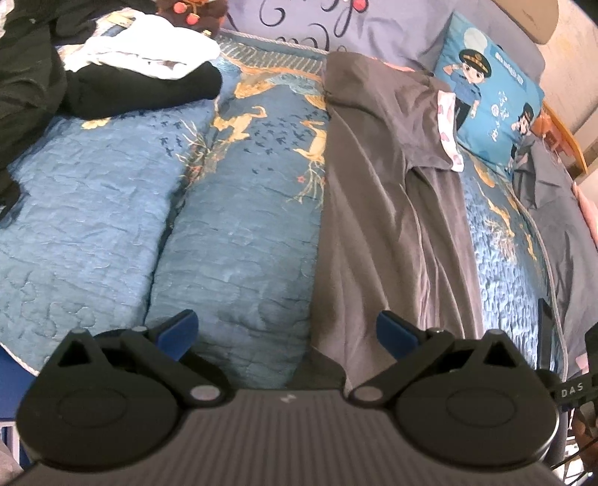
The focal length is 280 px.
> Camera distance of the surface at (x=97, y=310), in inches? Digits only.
9
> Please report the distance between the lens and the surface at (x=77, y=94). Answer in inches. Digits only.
11
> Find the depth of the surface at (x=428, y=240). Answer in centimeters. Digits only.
33
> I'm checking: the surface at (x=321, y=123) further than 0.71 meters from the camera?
no
